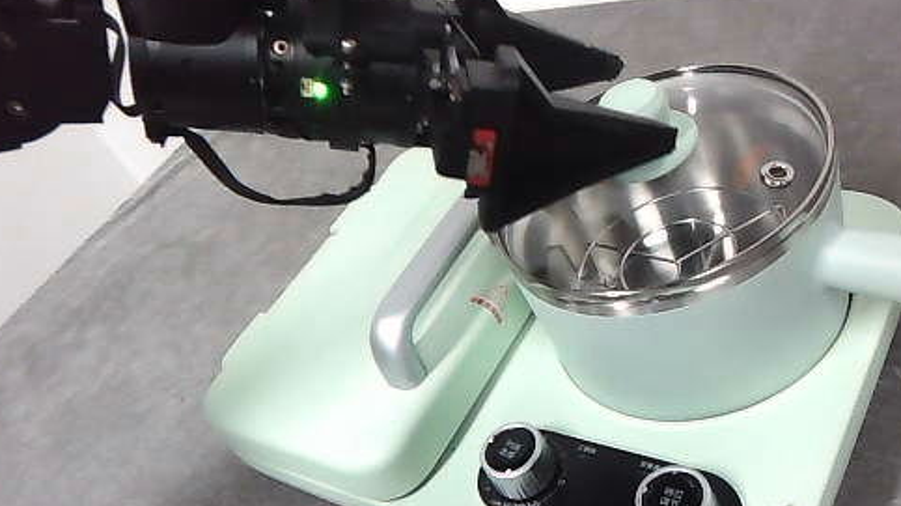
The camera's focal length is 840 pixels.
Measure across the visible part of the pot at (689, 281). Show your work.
Physical span ~ 15.2 cm
Opposite edges: (723, 66), (806, 371)
Apparent span = sqrt((806 - 723)**2 + (371 - 66)**2) = 316 px
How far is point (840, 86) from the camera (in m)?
0.609
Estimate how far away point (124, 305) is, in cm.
79.7
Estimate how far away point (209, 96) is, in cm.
31.0
